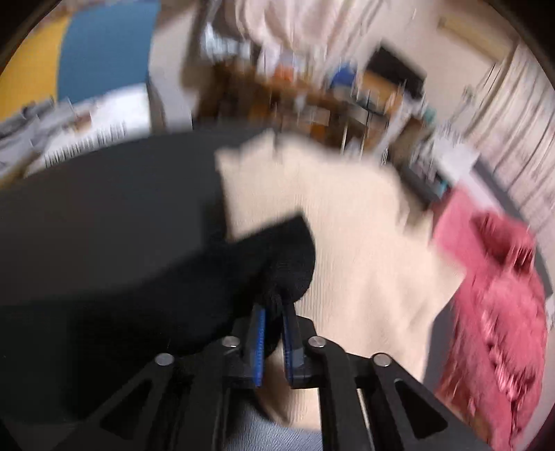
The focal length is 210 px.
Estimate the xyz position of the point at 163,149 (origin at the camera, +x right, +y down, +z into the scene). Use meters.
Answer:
(-0.161, -0.134, 0.262)

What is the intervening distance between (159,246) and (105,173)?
146mm

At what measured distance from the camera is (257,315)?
95 millimetres

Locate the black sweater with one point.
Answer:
(278, 257)

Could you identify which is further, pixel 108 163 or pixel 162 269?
pixel 108 163

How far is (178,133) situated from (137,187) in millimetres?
154

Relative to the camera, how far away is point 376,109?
3.618ft

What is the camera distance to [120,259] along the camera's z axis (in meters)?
0.153

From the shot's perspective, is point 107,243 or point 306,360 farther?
point 107,243

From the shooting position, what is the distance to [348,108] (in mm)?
1015

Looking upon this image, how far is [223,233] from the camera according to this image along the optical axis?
0.208 m

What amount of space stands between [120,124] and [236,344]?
623 mm

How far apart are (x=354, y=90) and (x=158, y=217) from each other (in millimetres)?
1527

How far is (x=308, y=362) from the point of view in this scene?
6.9 cm

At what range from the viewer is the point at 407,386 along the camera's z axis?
1.84 inches

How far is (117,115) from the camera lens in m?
0.403

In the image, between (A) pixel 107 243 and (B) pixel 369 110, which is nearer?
(A) pixel 107 243

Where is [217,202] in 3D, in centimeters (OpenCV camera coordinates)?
(-6.2, -4.3, 23.2)
